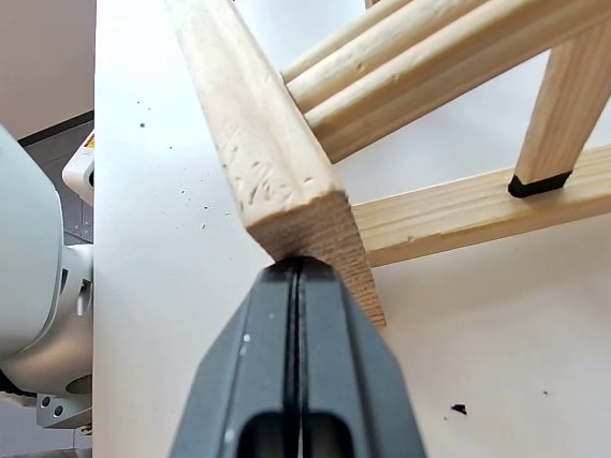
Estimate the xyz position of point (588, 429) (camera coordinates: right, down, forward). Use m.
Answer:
(0.127, 0.090, 0.140)

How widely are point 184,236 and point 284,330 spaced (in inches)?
8.15

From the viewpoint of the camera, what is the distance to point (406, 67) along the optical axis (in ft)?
0.313

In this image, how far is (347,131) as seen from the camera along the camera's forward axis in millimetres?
99

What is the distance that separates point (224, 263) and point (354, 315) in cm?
17.4

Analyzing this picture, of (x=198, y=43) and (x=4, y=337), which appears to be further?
(x=4, y=337)

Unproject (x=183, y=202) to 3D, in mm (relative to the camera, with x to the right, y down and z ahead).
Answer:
(-101, -22, 272)

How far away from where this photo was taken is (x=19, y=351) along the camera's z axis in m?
0.209

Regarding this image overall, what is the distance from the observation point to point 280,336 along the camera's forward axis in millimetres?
64

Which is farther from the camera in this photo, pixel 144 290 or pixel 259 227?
pixel 144 290

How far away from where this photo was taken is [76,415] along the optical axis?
246 mm

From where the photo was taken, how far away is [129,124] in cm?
34.6

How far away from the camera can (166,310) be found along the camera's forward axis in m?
0.219

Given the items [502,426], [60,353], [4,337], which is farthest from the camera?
[60,353]

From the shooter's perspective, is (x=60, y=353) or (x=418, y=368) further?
(x=60, y=353)

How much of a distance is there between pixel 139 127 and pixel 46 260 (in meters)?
0.184

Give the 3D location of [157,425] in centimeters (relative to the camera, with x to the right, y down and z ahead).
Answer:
(-8.4, 11.1, 18.0)

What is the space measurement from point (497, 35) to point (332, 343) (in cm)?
9.4

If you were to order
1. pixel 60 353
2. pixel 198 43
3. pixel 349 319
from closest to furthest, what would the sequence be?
pixel 349 319 → pixel 198 43 → pixel 60 353

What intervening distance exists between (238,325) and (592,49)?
13.5 centimetres

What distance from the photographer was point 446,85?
0.098m

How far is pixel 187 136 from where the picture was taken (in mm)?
317

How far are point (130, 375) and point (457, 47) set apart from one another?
233 millimetres
